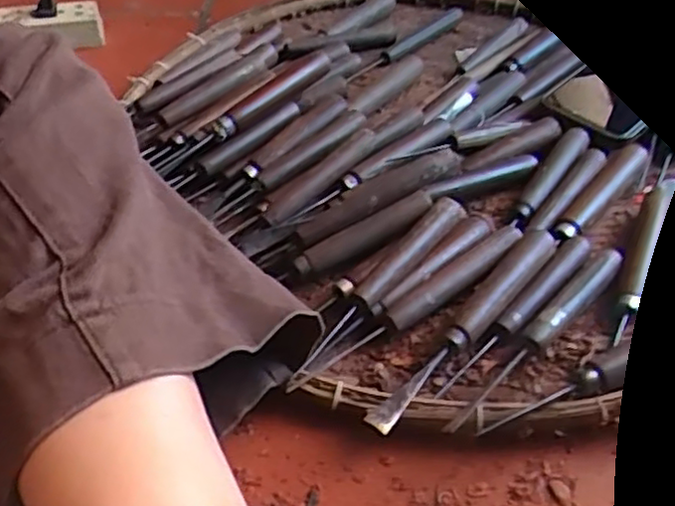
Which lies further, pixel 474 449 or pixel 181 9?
pixel 181 9

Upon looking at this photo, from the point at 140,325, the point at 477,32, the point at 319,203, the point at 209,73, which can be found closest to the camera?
the point at 140,325

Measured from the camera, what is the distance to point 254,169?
53.0 cm

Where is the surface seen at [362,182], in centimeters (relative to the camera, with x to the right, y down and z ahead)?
(1.8, -5.0, 50.5)

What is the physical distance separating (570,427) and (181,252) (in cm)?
23.0

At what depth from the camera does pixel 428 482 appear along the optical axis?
37.0 centimetres

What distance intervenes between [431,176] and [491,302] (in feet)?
0.359

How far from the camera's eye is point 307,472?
0.377 metres

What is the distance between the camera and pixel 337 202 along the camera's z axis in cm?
48.6

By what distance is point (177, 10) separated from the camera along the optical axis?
0.781 metres

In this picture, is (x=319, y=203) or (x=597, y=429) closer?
(x=597, y=429)

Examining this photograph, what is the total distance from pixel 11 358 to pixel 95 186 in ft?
0.309

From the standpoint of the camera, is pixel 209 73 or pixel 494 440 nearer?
pixel 494 440

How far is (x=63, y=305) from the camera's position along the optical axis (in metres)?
0.290

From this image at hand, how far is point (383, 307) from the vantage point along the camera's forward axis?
1.428ft

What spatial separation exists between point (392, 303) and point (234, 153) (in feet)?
0.613

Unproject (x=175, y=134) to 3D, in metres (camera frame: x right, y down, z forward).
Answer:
(-0.125, -0.091, 0.550)

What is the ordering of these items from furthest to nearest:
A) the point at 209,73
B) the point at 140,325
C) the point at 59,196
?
the point at 209,73 → the point at 59,196 → the point at 140,325

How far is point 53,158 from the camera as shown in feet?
1.135

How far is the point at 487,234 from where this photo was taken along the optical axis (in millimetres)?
482

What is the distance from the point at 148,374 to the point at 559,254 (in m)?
0.292

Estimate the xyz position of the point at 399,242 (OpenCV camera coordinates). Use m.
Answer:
(0.039, -0.007, 0.451)

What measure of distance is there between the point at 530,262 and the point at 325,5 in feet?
1.396
